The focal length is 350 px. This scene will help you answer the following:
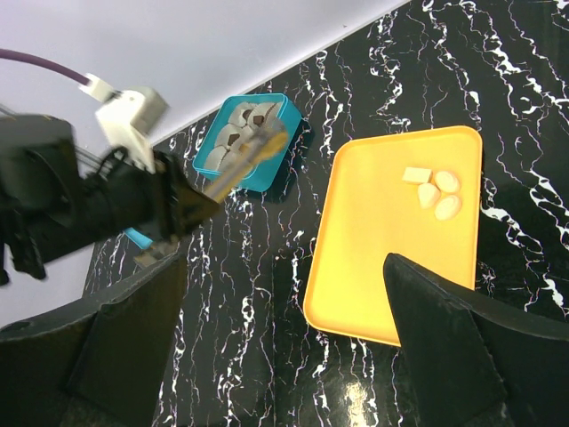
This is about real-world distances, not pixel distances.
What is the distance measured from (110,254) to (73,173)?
684 millimetres

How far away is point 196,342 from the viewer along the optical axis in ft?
1.99

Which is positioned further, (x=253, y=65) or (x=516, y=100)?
(x=253, y=65)

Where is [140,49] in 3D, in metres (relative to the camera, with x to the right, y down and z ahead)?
(-0.322, -0.367, 0.754)

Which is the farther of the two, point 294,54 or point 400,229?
point 294,54

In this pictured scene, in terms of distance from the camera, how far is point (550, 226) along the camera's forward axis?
1.277 ft

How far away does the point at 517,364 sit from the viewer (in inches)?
2.46

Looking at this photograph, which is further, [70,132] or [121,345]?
[70,132]

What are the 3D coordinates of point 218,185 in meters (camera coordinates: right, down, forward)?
(-0.088, -0.040, 0.442)

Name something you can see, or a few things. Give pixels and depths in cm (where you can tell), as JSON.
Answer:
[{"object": "teal box", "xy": [249, 138]}, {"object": "yellow tray", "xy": [373, 249], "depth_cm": 49.2}]

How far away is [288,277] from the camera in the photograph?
1.828ft

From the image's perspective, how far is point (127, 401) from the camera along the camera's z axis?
0.314ft

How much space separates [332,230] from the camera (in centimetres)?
54.1

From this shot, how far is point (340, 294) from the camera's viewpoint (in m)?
0.49

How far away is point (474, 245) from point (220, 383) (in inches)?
16.68

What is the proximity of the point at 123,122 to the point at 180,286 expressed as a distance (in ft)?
0.71

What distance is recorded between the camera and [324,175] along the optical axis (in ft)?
1.97

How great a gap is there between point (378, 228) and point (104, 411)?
45.3 cm
